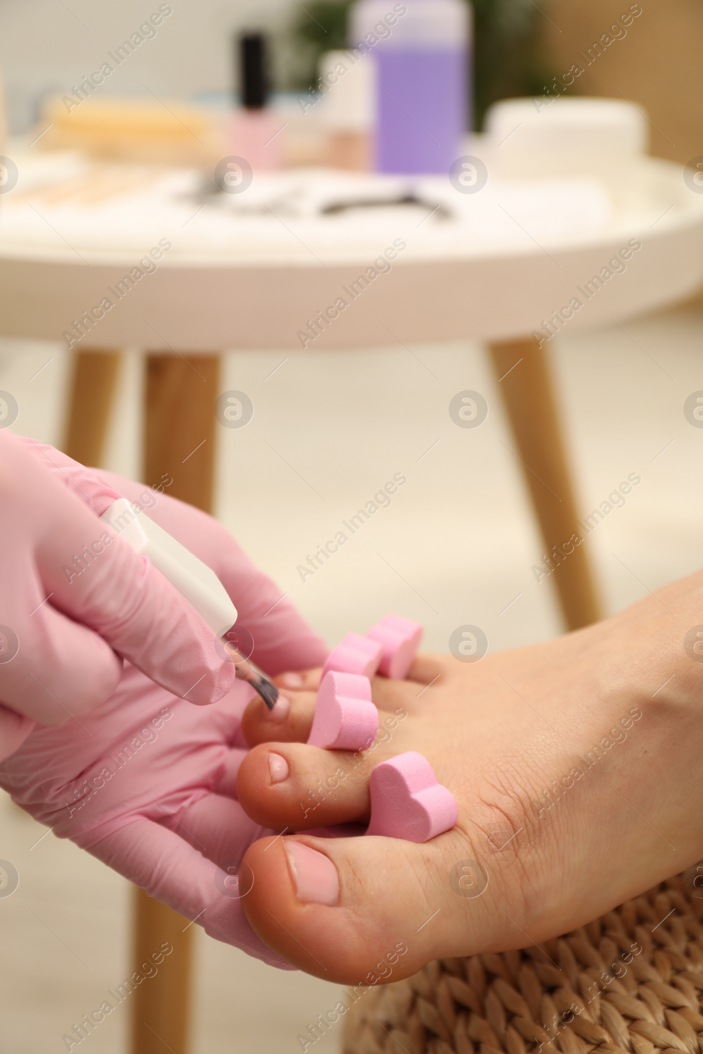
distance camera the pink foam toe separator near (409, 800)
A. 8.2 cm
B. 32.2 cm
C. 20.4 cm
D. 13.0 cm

B. 32.2 cm

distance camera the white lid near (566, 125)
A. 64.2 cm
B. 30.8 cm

A. 64.2 cm

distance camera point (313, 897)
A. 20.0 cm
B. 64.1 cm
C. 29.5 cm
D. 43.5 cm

C. 29.5 cm

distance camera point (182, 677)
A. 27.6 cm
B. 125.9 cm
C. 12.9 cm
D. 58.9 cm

A. 27.6 cm

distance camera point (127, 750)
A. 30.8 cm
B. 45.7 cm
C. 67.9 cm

A. 30.8 cm

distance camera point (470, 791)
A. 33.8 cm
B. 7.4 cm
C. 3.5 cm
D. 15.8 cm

A. 33.8 cm

